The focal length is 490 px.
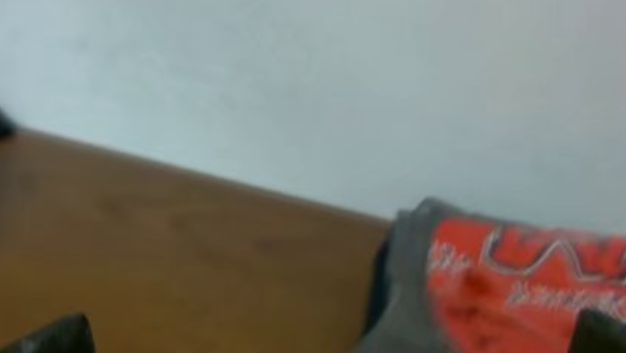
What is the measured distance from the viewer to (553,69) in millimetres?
494

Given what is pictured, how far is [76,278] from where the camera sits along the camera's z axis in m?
0.48

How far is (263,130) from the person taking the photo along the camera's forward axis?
0.61 metres

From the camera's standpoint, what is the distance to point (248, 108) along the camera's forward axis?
1.976ft

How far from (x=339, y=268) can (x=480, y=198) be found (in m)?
0.19

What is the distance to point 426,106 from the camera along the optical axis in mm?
546

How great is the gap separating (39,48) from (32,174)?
0.16 metres

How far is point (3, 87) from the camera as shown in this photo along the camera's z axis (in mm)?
677

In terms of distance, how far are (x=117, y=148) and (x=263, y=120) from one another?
0.23 meters

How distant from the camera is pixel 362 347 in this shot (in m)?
0.36

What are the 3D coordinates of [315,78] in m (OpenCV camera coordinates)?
(0.004, -0.113, 0.561)

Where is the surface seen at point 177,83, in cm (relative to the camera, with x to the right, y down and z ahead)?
(-16.8, -11.6, 60.8)

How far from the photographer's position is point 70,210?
1.873 feet

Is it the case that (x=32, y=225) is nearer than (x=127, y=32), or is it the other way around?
(x=32, y=225)

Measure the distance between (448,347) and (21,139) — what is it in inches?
24.73

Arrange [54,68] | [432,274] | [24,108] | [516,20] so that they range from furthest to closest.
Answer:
[24,108] > [54,68] > [516,20] > [432,274]

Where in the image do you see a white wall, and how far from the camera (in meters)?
[301, 42], 0.545 meters

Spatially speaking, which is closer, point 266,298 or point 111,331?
point 111,331
